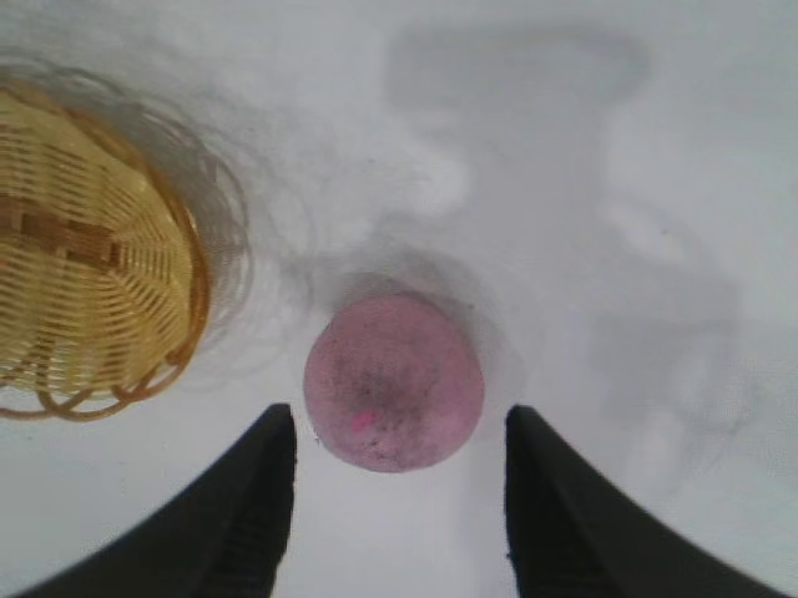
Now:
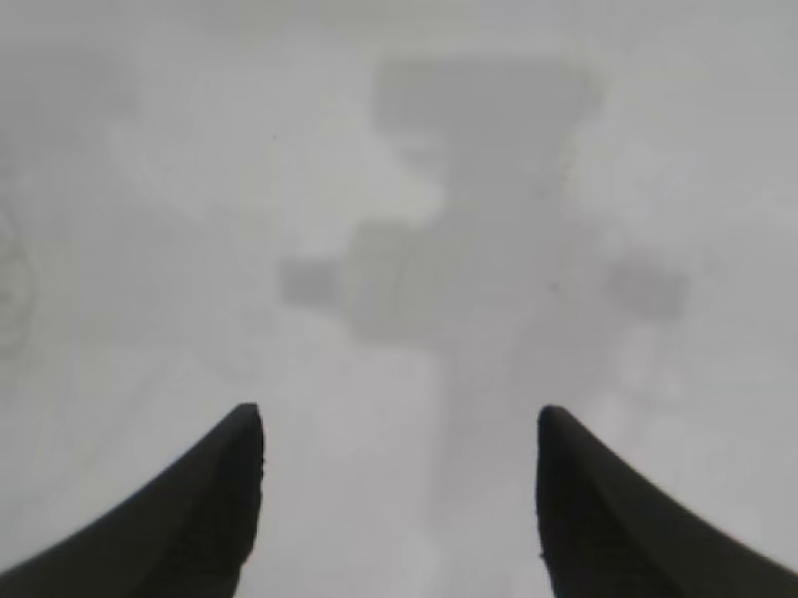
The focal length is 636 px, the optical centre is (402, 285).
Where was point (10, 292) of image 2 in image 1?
[269, 302]
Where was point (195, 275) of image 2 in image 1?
[482, 349]
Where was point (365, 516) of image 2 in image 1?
out of view
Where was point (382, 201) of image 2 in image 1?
[734, 338]
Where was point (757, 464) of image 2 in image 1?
out of view
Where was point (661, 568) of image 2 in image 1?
on the gripper
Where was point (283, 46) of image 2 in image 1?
[691, 136]
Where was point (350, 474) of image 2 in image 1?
out of view
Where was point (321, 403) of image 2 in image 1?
hidden
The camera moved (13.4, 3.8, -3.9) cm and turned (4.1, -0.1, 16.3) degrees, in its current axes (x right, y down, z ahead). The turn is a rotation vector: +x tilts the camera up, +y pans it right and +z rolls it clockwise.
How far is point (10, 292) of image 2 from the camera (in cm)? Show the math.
In image 1: (269, 302)
Lens distortion: small
Without the rotation = (269, 302) rotated by (-4.1, 0.1, -16.3) degrees = (286, 384)
Disparity in x = 286 − 10 = 276 px
Pixels from centre = 286 − 402 = -116 px
Depth = (focal length × move right − pixels from centre × move ahead) / disparity = (636 × 13.4 − (-116) × (-3.9)) / 276 = (8522.4 − 452.4) / 276 = 8070 / 276 = 29.2 cm
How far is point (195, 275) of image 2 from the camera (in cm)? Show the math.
In image 1: (482, 349)
Lens distortion: small
Without the rotation = (482, 349) rotated by (-4.1, 0.1, -16.3) degrees = (505, 369)
Disparity in x = 505 − 195 = 310 px
Pixels from centre = 505 − 402 = 103 px
Depth = (focal length × move right − pixels from centre × move ahead) / disparity = (636 × 13.4 − 103 × (-3.9)) / 310 = (8522.4 − (-401.7)) / 310 = 8924.1 / 310 = 28.8 cm
